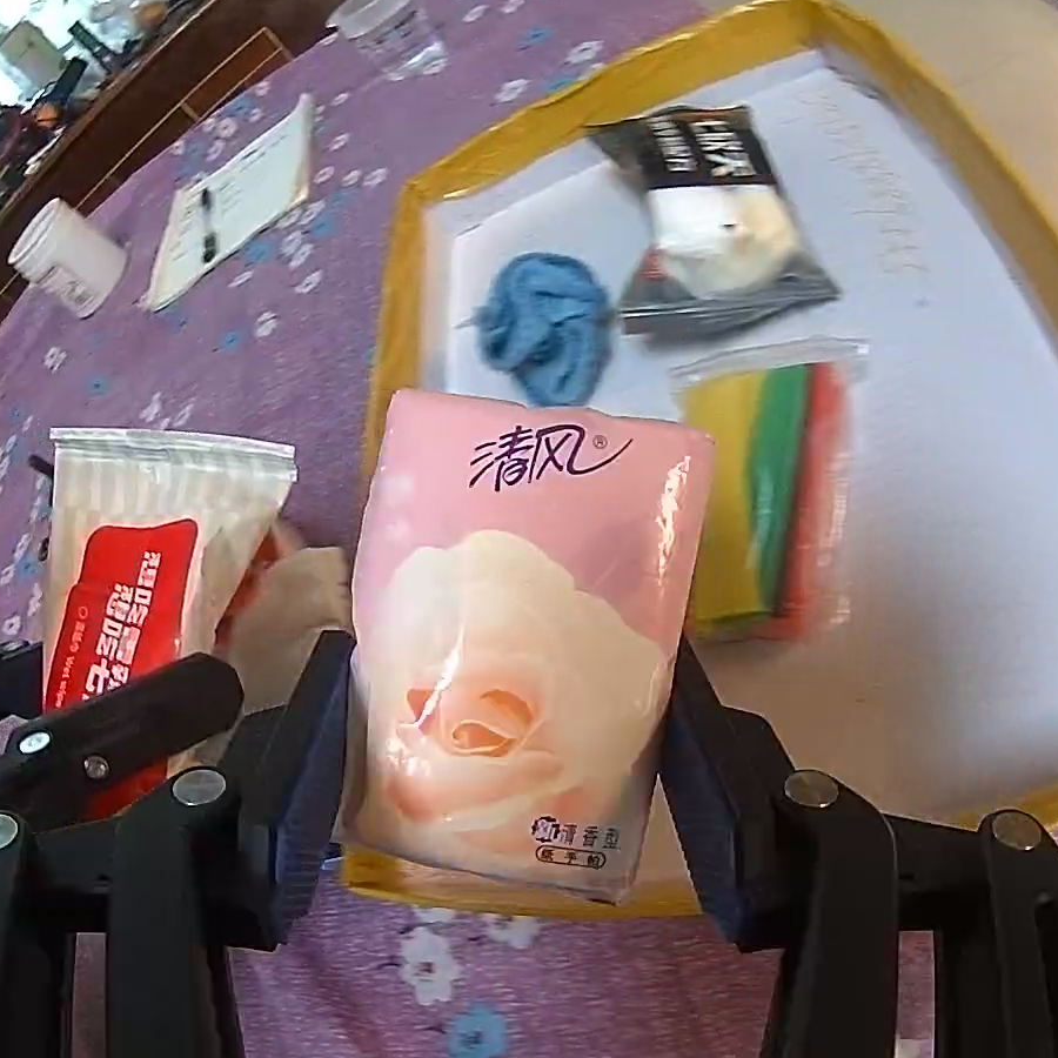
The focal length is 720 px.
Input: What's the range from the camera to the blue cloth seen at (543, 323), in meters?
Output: Its depth is about 0.250 meters.
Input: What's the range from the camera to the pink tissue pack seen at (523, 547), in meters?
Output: Its depth is about 0.105 meters.
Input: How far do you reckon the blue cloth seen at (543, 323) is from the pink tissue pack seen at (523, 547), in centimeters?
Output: They're about 15.8 centimeters apart.
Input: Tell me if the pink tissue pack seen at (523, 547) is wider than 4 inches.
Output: nope
